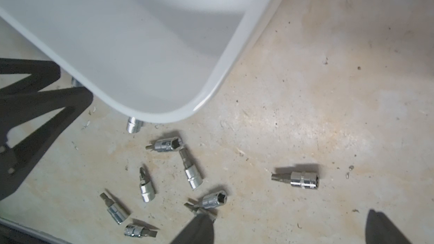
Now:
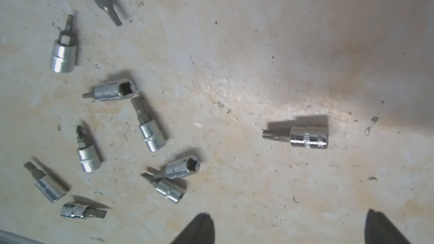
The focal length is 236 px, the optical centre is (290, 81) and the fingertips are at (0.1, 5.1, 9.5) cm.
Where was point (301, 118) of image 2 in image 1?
[299, 165]
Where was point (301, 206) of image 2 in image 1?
[304, 231]
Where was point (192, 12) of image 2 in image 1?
[221, 94]
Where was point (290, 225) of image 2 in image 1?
out of view
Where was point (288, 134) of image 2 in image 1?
[289, 178]
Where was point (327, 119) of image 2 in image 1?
[317, 166]
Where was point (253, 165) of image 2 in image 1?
[266, 198]
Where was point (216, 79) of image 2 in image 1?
[237, 137]
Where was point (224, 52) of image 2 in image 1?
[243, 120]
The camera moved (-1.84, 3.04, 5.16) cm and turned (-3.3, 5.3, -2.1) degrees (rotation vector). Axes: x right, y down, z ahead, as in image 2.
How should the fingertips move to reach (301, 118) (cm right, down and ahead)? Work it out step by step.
In image 1: (299, 165)
Lens distortion: small, but non-square pixels can throw off triangulation
Depth by eye ~ 13.3 cm
Right of the camera = (x - centre x) * depth / focal length = (301 - 290) * 13.3 / 236 = 0.6 cm
Down from the camera = (y - centre y) * depth / focal length = (118 - 81) * 13.3 / 236 = 2.1 cm
From the fingertips = (right, down, depth) - fingertips = (0.6, 2.1, 13.3) - (0.1, 5.1, 9.5) = (0.5, -3.0, 3.8) cm
Between the fingers? no
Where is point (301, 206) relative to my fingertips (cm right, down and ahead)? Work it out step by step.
In image 1: (304, 231)
Lens distortion: small
Corrected for the turn = (304, 231) rotated by (3.3, -5.3, 2.1) degrees = (277, 213)
Shift in x = 277 - 301 = -24 px
Pixels from centre = 277 - 290 = -13 px
Depth = (focal length * move right - pixels from centre * move ahead) / shift = (236 * (-1.84) - (-13) * 5.16) / (-24) = (-434.24 - (-67.08)) / (-24) = -367.16 / (-24) = 15.3 cm
Right of the camera ~ 0.7 cm
Down from the camera ~ 7.6 cm
From the fingertips = (right, down, depth) - fingertips = (0.7, 7.6, 15.3) - (0.1, 5.1, 9.5) = (0.6, 2.5, 5.8) cm
Between the fingers? no
